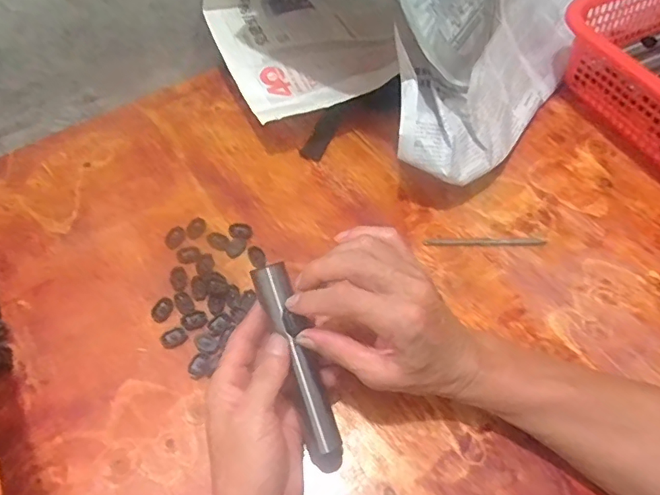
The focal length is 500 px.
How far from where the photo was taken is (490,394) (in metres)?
0.353

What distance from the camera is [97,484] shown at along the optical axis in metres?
0.355

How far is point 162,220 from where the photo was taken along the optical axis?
0.484m

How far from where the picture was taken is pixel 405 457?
373 millimetres

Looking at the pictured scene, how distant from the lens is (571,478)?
0.368 m

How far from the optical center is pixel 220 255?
1.518 feet

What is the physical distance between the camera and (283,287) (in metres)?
0.358

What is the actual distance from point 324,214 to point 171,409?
0.748 feet

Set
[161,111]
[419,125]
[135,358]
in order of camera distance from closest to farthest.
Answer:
1. [135,358]
2. [419,125]
3. [161,111]

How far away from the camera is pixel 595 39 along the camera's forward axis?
506 millimetres

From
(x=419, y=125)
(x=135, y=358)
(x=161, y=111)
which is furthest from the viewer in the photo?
(x=161, y=111)

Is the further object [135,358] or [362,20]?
[362,20]

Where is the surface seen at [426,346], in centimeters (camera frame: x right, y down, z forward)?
(6.2, 6.4, 32.4)

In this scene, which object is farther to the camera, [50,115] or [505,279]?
[50,115]

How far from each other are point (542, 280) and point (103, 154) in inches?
18.12

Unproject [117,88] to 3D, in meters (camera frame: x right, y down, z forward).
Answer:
(-0.236, -0.176, 0.551)

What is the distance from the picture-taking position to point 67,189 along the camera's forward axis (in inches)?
19.73

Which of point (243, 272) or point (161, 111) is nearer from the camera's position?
point (243, 272)

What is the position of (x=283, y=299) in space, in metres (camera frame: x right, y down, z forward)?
(-0.033, 0.037, 0.354)

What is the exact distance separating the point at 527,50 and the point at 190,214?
41.9cm

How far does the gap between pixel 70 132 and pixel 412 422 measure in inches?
18.42

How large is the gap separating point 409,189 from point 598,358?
22.9cm

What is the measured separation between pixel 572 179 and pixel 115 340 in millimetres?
474
